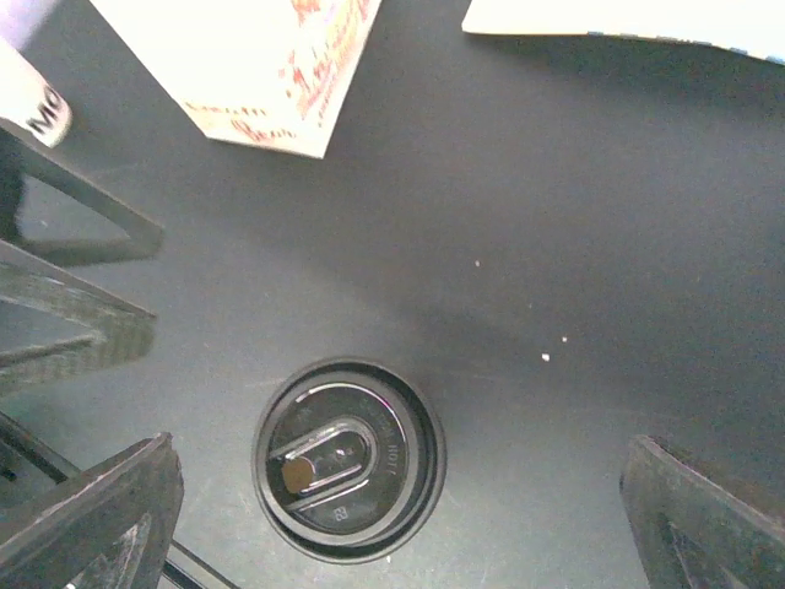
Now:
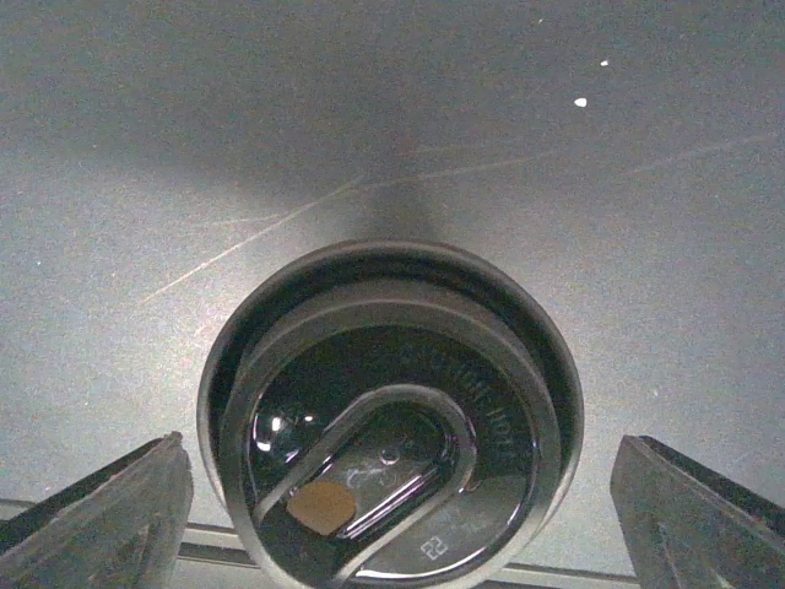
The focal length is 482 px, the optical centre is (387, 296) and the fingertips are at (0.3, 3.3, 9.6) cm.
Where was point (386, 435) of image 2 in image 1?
[341, 444]
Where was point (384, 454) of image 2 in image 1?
[337, 453]
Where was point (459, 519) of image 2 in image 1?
[358, 501]
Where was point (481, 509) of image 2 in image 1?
[371, 499]
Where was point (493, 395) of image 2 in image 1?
[394, 437]
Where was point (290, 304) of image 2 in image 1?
[324, 372]
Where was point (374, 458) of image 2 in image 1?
[331, 453]
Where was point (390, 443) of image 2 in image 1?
[342, 448]
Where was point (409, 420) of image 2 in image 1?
[354, 438]
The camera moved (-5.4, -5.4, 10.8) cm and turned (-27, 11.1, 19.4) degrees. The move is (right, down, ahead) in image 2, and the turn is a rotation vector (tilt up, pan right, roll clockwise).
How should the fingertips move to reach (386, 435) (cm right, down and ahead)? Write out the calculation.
Match in image 1: (341, 444)
Lens distortion: small
Corrected for the turn = (341, 444) rotated by (27, -11.1, -19.4) degrees = (261, 239)
Disparity in y = 239 - 435 = -196 px
Pixels from centre = 239 - 296 = -57 px
Depth = (focal length * move down - pixels from centre * move ahead) / disparity = (482 * (-5.4) - (-57) * 10.8) / (-196) = (-2602.8 - (-615.6)) / (-196) = -1987.2 / (-196) = 10.1 cm
Right of the camera = (x - centre x) * depth / focal length = (386 - 387) * 10.1 / 482 = 0.0 cm
Down from the camera = (y - centre y) * depth / focal length = (435 - 296) * 10.1 / 482 = 2.9 cm
Offset = (right, down, depth) - fingertips = (0.0, 2.9, 10.1) - (0.3, 3.3, 9.6) = (-0.3, -0.4, 0.5) cm
If I closed now, would that point be between the fingertips? maybe
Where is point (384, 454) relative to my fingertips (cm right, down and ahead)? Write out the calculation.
Match in image 1: (337, 453)
Lens distortion: small
Corrected for the turn = (337, 453) rotated by (27, -11.1, -19.4) degrees = (261, 248)
Disparity in y = 248 - 454 = -206 px
Pixels from centre = 248 - 296 = -48 px
Depth = (focal length * move down - pixels from centre * move ahead) / disparity = (482 * (-5.4) - (-48) * 10.8) / (-206) = (-2602.8 - (-518.4)) / (-206) = -2084.4 / (-206) = 10.1 cm
Right of the camera = (x - centre x) * depth / focal length = (384 - 387) * 10.1 / 482 = -0.1 cm
Down from the camera = (y - centre y) * depth / focal length = (454 - 296) * 10.1 / 482 = 3.3 cm
Offset = (right, down, depth) - fingertips = (-0.1, 3.3, 10.1) - (0.3, 3.3, 9.6) = (-0.4, 0.0, 0.5) cm
If I closed now, would that point be between the fingertips? yes
